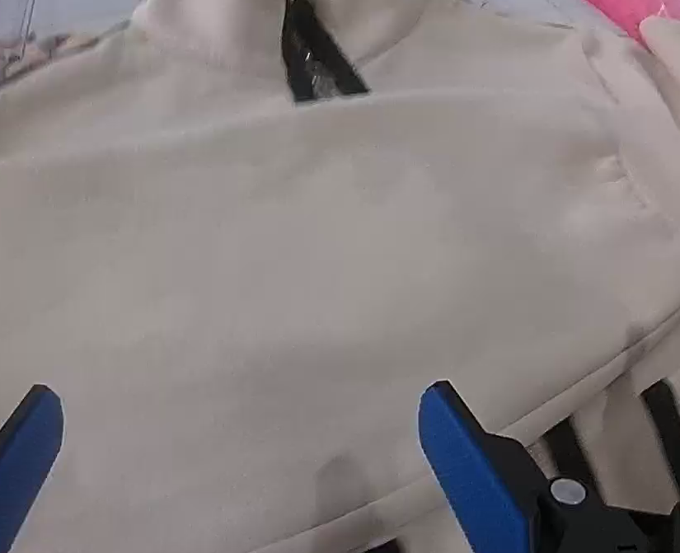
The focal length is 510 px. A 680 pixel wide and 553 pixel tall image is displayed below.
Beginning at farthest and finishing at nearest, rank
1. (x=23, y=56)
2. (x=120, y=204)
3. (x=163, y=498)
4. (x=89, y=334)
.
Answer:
(x=23, y=56)
(x=120, y=204)
(x=89, y=334)
(x=163, y=498)

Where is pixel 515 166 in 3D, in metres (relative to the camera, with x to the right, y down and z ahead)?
(0.080, -0.048, 0.215)

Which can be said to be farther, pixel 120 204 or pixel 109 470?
pixel 120 204

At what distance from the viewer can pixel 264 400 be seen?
0.142m

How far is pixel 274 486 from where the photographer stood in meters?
0.126

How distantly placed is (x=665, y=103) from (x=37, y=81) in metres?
0.382

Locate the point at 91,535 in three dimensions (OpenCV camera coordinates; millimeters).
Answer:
(-62, 69, 109)

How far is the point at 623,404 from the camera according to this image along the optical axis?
16.9 cm

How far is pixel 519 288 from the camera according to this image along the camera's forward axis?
0.577 feet

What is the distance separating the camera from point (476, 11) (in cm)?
29.9

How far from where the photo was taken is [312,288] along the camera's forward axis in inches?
6.67

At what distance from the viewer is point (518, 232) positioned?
0.633ft

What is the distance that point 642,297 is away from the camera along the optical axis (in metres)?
0.177

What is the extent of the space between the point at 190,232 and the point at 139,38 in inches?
5.02

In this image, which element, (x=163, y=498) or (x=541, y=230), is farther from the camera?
(x=541, y=230)

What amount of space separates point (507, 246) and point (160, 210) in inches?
5.23

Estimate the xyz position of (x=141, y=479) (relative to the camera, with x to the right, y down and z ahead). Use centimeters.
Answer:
(-5.2, 5.6, 12.2)

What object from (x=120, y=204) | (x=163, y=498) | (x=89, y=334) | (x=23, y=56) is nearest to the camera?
(x=163, y=498)

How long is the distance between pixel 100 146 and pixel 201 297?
8.8 cm

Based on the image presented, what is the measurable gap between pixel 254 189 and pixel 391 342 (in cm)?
8.1

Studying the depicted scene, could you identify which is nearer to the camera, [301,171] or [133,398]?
[133,398]

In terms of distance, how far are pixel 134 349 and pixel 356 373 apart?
0.069 meters

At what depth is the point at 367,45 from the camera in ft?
0.849
